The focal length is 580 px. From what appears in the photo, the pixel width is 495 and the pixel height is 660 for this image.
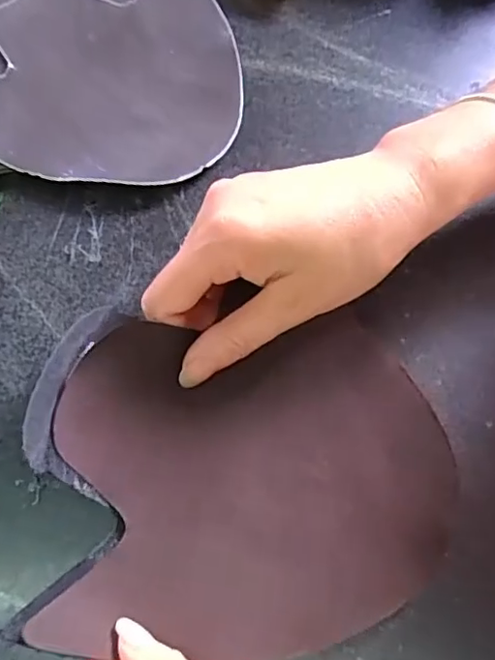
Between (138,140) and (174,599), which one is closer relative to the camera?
(174,599)

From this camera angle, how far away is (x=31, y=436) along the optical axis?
223 millimetres

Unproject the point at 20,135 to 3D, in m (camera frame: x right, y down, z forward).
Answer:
(-0.128, -0.110, 0.316)

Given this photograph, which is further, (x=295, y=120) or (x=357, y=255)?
(x=295, y=120)

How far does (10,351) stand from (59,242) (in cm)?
6.6

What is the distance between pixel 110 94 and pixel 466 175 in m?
0.210

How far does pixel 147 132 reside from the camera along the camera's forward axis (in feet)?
1.070

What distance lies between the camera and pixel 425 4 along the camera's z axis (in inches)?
15.76

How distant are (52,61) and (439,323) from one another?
272mm

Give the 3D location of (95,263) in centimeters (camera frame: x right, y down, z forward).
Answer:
(-8.1, -3.5, 30.1)

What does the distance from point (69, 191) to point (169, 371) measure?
134 mm

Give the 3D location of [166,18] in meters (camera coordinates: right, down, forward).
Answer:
(-0.051, -0.195, 0.358)

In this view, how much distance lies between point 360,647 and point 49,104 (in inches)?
12.60

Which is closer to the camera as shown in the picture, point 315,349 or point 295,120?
point 315,349

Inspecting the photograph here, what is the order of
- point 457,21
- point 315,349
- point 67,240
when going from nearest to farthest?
point 315,349, point 67,240, point 457,21

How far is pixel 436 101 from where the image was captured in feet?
1.190

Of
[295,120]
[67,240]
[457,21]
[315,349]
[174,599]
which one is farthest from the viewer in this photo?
[457,21]

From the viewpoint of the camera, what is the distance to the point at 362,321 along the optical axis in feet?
0.945

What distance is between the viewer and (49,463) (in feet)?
0.730

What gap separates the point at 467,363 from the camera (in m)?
0.293

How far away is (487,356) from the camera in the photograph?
29.6cm

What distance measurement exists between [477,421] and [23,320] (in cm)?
22.5

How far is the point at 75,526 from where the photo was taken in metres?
0.244
